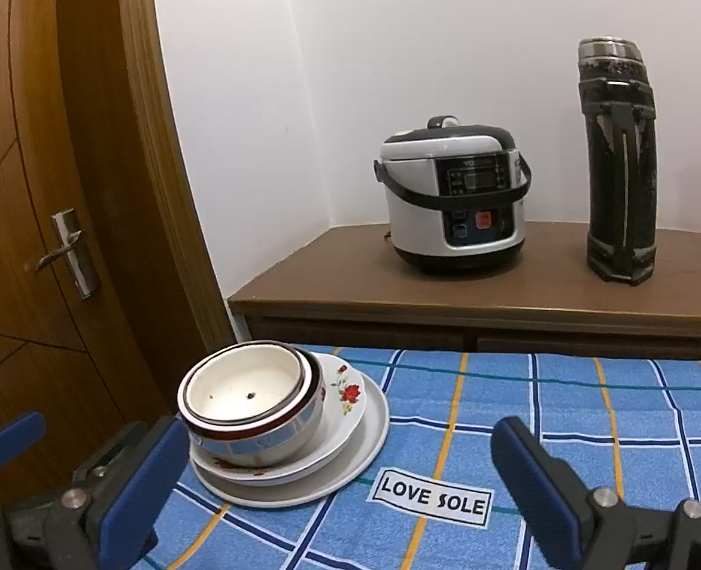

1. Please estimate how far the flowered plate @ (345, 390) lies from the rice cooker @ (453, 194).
approx. 10.9 inches
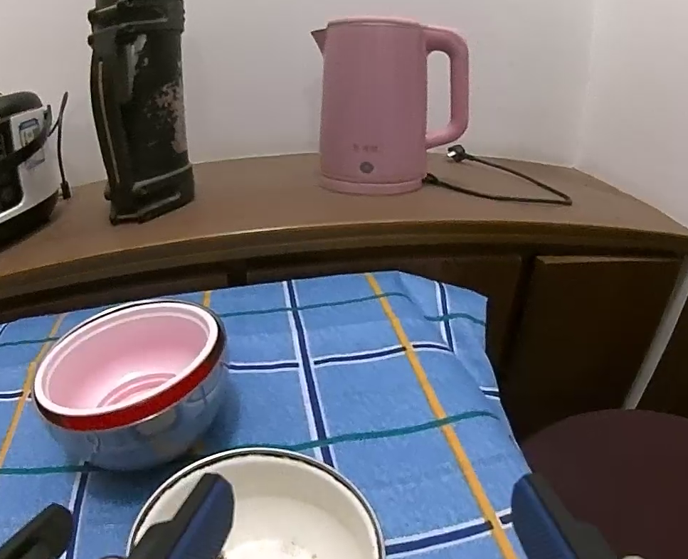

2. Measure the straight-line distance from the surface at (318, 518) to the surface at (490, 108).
approx. 33.2 inches
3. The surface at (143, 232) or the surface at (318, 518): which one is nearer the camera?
the surface at (318, 518)
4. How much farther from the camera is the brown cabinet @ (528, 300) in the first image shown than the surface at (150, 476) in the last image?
7.3 inches
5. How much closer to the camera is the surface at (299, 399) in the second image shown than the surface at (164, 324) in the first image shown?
10.2 inches
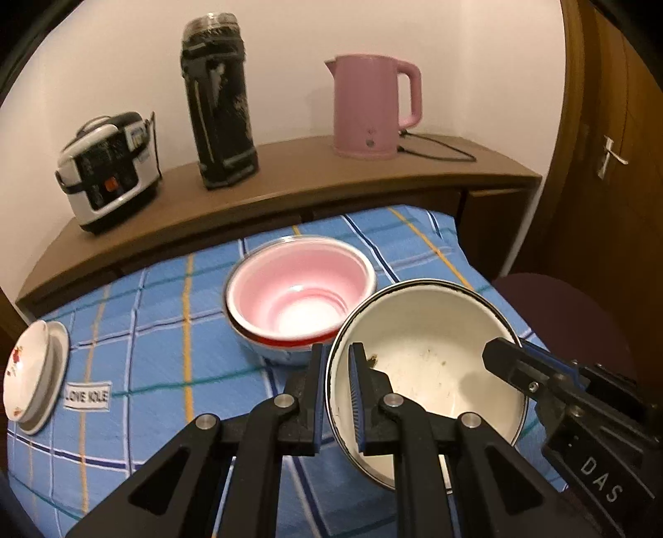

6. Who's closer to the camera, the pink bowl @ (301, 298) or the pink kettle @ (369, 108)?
the pink bowl
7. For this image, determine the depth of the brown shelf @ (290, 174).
approx. 16.4 inches
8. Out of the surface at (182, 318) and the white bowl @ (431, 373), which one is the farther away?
the surface at (182, 318)
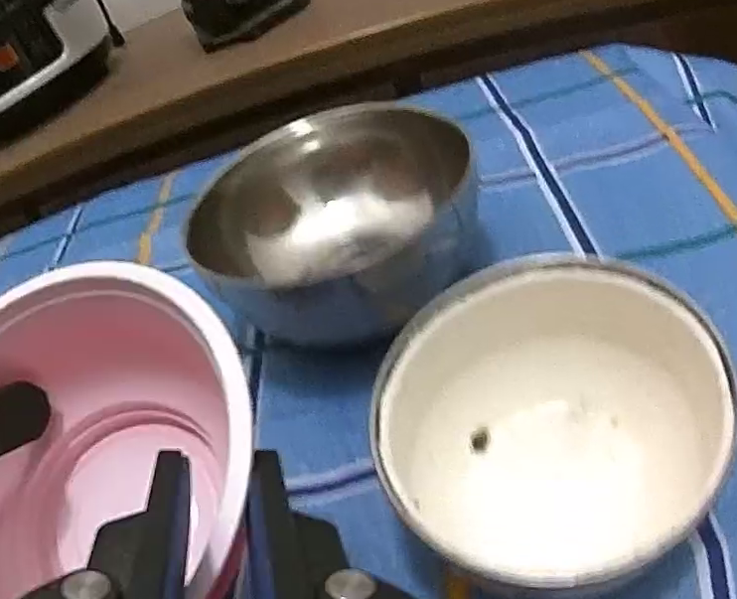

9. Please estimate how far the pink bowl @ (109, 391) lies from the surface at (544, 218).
approx. 8.3 inches
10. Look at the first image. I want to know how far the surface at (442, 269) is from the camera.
approx. 20.0 inches
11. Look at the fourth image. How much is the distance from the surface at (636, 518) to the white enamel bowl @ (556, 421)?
approx. 1.9 inches
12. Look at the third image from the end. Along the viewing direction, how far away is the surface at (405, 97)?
approx. 20.0 inches
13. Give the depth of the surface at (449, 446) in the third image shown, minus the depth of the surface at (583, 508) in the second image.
-10.6 inches
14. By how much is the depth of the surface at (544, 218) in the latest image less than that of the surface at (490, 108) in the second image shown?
20.7 inches
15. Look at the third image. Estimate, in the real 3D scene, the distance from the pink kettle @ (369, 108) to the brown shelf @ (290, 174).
approx. 8.2 inches
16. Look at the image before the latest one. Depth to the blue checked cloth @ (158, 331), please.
approx. 9.2 inches
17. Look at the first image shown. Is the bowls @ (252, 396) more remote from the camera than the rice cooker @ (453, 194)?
no
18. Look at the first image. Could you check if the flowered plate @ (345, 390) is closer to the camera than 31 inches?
yes
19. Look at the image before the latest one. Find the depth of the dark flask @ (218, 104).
approx. 11.7 inches
